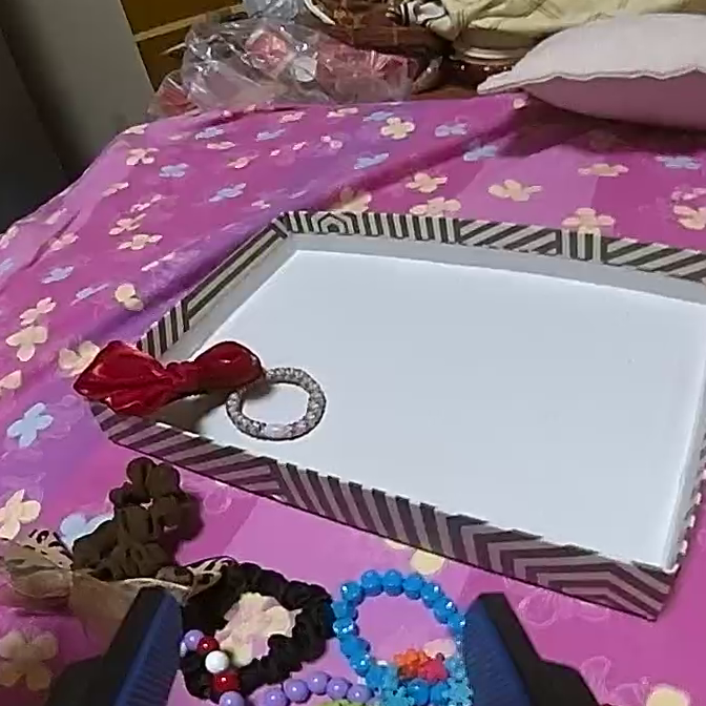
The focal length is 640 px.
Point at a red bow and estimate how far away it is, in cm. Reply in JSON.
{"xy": [125, 376], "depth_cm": 36.1}
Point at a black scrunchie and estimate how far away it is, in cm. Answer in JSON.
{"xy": [312, 608], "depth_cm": 26.1}
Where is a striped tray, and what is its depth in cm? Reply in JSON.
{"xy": [639, 589], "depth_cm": 21.2}
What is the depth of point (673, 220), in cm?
42.0
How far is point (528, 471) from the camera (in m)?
0.292
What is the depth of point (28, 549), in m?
0.302
